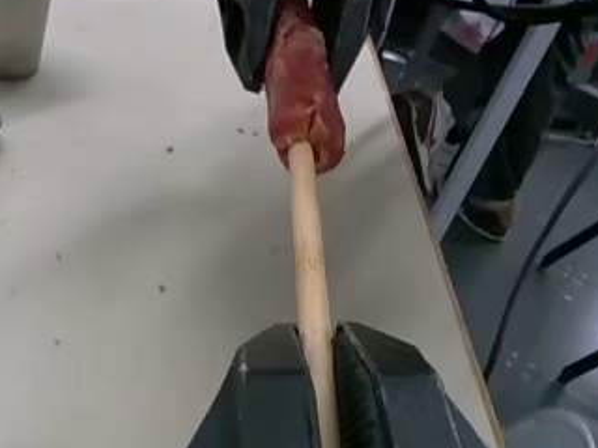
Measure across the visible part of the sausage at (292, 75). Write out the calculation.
Real size ≈ 1.4 cm
Endpoints: (264, 82), (328, 67)
Apparent size = √((328 − 264)² + (82 − 67)²) = 66 px
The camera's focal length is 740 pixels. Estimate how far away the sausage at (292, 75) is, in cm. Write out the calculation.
Depth = focal length × real size ÷ apparent size = 740 × 1.4 ÷ 66 = 15.7 cm
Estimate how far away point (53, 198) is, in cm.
26.0
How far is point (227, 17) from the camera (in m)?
0.166
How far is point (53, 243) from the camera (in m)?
0.241
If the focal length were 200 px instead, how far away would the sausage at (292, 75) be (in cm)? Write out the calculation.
Depth = focal length × real size ÷ apparent size = 200 × 1.4 ÷ 66 = 4.2 cm
